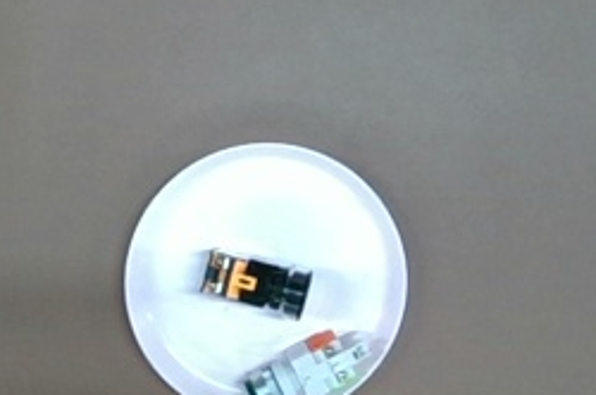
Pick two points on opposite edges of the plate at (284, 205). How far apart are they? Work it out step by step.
Actual size ≈ 18.6 cm
Edges: (125, 281), (406, 281)
Size in pixels = 406 − 125 = 281 px
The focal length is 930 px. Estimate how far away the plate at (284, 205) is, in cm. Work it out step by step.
Depth = focal length × actual size / size in pixels = 930 × 18.6 / 281 = 61.6 cm
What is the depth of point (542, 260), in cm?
61.8
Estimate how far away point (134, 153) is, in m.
0.615
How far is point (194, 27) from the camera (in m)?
0.606
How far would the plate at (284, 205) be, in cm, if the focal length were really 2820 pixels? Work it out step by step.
Depth = focal length × actual size / size in pixels = 2820 × 18.6 / 281 = 186.7 cm
